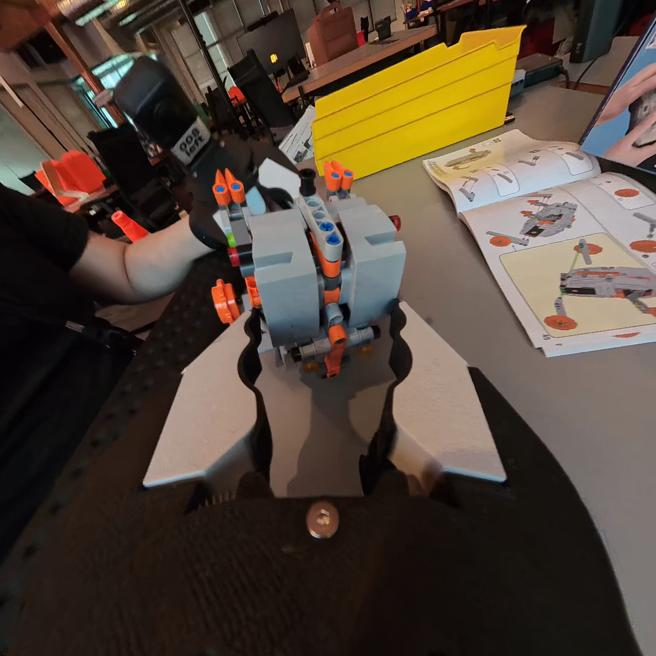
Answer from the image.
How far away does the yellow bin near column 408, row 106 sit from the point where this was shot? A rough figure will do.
0.39 meters
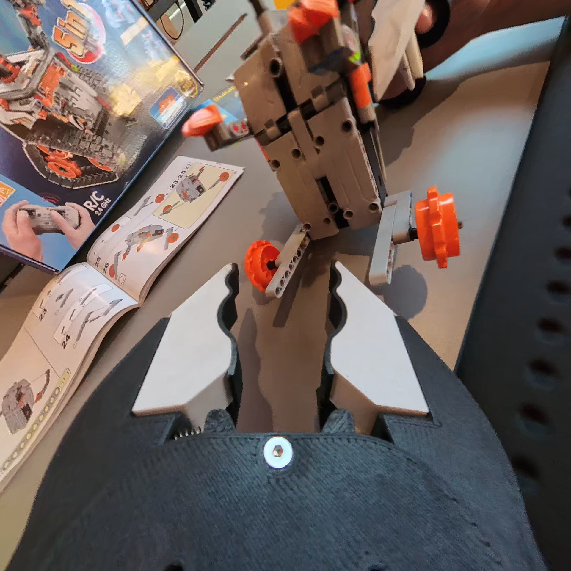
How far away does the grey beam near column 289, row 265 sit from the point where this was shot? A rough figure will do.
0.16 meters
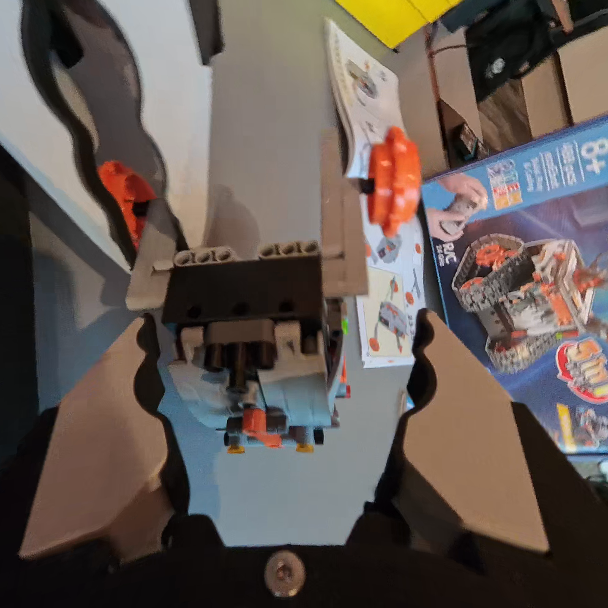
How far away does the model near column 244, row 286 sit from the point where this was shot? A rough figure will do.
0.12 meters
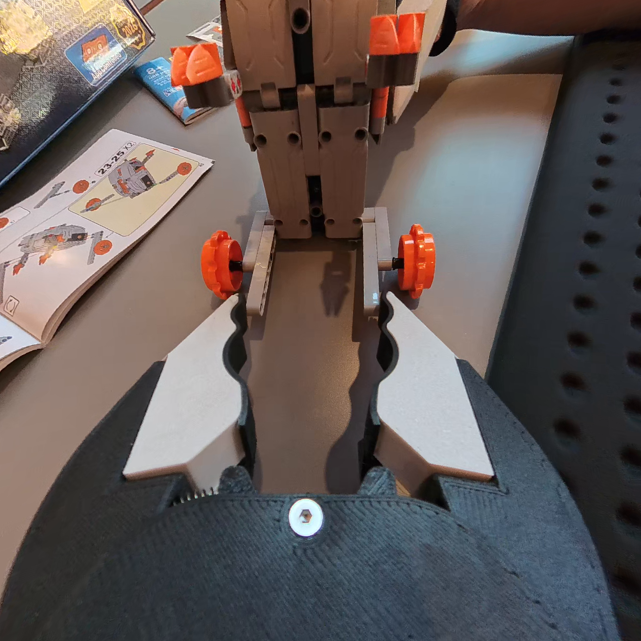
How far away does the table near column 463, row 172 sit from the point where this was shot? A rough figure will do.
0.21 meters
